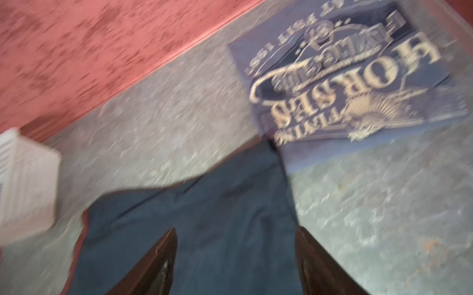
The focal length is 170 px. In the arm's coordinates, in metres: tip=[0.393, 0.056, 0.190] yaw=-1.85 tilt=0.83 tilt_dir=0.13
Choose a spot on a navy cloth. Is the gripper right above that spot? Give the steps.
Navy cloth: at (230, 211)
Going straight down, the gripper lands at: (277, 210)
Gap right in the picture ≈ -0.077 m
Gap up in the picture ≈ -0.004 m
Picture right, in the arm's axes = (cos(yaw), sin(yaw)) = (cos(-1.85), sin(-1.85)) = (-0.276, -0.961)
Picture up, in the arm's axes = (-sin(yaw), cos(yaw)) = (0.961, -0.276)
Move = gap right × picture right + gap up × picture up = -0.077 × (-0.276, -0.961) + (-0.004) × (0.961, -0.276) = (0.017, 0.075) m
Goal = tip + move = (0.393, 0.056) + (0.017, 0.075) = (0.410, 0.131) m
Length of the move = √(0.017² + 0.075²) = 0.077 m
Lined up (within 0.02 m)? 0.077 ≥ 0.02, so no
